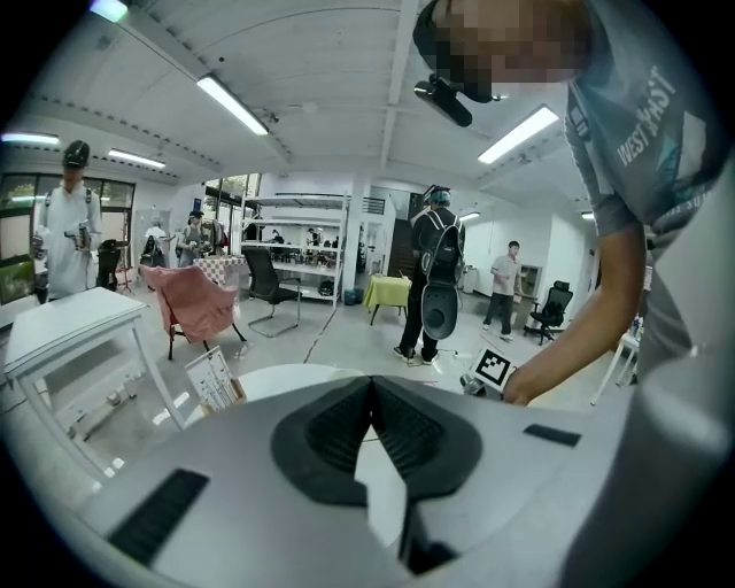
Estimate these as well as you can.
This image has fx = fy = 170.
Q1. I want to know how far point [333, 203] is from the camera.
A: 1.43m
B: 2.83m
A1. B

Q2. Please determine how far apart point [348, 139] and point [311, 304] are.
A: 2.91m
B: 0.29m
C: 1.35m
D: 0.63m
A2. A

Q3. Estimate the distance between the camera and point [218, 219].
A: 4.90m
B: 7.27m
A3. A

Q4. Point [289, 184] vs point [247, 299], which is nearer the lens?
A: point [289, 184]
B: point [247, 299]
A4. B

Q5. Guess how far point [348, 139] is from the lens.
A: 0.57m
B: 2.28m
C: 0.90m
D: 1.43m
A5. B

